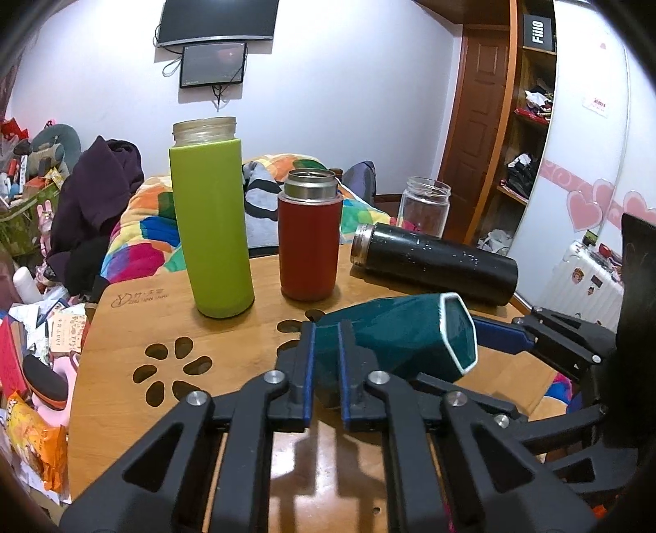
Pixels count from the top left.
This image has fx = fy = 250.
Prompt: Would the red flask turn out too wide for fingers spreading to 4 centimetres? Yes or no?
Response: Yes.

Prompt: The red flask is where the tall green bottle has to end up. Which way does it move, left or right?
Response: right

